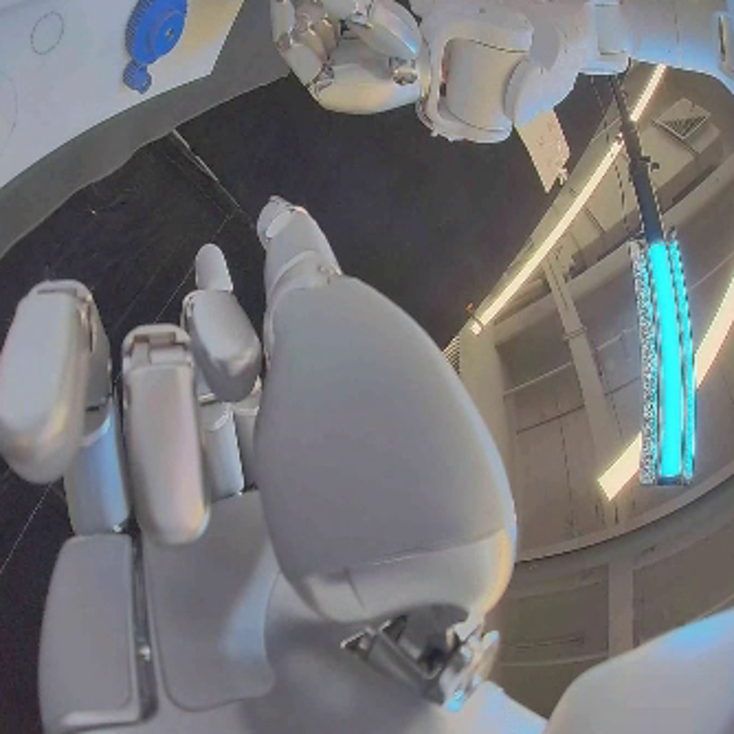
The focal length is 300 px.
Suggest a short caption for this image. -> A robot's jointed hands reach out in a room lit by bright strip lights.
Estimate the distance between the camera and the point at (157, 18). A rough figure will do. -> Estimated at 11 centimetres.
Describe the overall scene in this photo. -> A large pale grey robotic hand with jointed fingers fills much of the view, and another robotic hand and arm appear at the top. A white surface with blue gear-like pieces is in the upper left corner, above a dark floor. On the right, the room curves away with bright strip lights and a glowing cyan fixture.
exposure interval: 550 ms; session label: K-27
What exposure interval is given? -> The exposure interval is 550 ms.
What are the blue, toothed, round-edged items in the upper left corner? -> They look like blue gears, one larger than the other.
